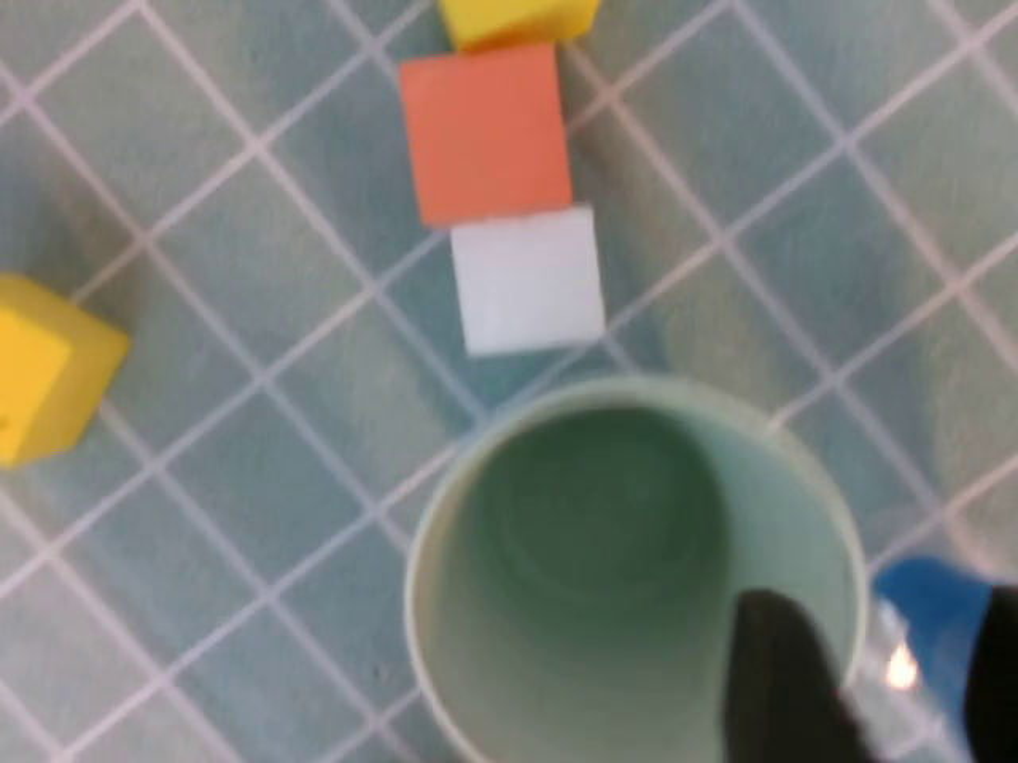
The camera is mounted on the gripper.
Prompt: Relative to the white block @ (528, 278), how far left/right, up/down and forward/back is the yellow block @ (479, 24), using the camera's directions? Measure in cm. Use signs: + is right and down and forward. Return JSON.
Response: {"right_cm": -1.2, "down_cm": -5.7, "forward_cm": -0.9}

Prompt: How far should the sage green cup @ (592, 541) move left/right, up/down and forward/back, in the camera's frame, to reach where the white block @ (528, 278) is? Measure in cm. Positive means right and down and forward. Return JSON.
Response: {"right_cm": -1.8, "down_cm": -6.8, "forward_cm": -3.1}

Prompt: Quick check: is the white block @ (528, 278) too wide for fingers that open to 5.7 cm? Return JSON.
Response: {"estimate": false}

